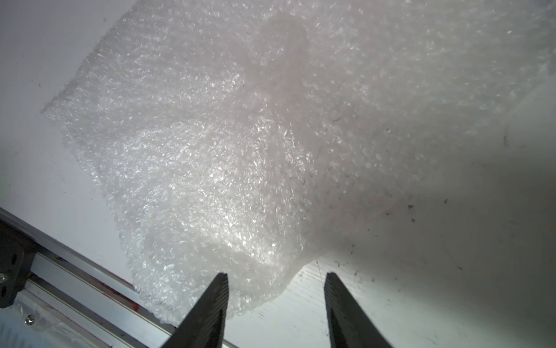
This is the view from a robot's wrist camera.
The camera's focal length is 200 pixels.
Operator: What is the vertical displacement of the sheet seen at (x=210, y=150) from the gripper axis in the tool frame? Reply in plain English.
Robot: Measured in the wrist cam image, the sheet seen at (x=210, y=150)'s vertical distance from the end effector's aim line is 2.4 cm up.
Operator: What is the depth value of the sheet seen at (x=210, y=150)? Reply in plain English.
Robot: From where the picture was taken, the sheet seen at (x=210, y=150) is about 18.3 cm away.
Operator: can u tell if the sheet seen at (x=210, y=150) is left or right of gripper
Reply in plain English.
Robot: With the gripper as reference, the sheet seen at (x=210, y=150) sits to the left.
